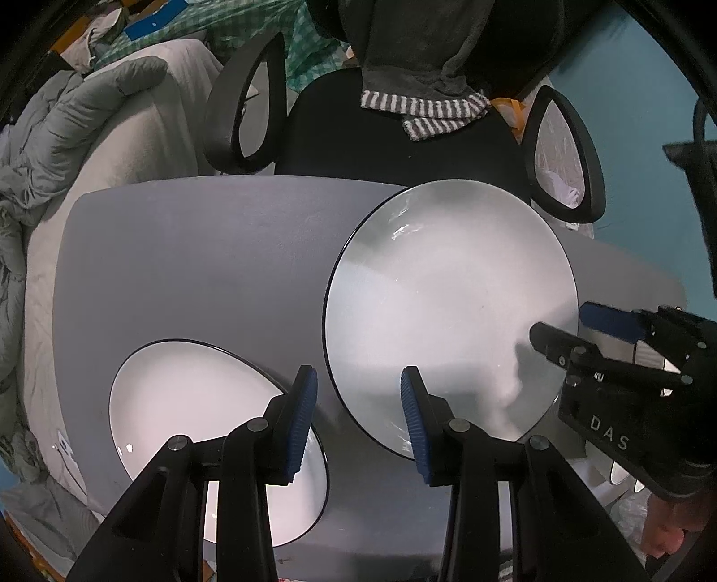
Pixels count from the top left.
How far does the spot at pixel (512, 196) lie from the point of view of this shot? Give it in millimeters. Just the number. 142
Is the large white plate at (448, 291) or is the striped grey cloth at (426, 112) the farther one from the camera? striped grey cloth
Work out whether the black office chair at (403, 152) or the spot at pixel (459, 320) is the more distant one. black office chair at (403, 152)
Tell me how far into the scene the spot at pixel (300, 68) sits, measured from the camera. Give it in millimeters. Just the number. 733
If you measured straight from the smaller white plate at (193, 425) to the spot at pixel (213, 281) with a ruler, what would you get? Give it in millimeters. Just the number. 105
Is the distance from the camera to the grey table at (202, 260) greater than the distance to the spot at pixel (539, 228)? Yes.
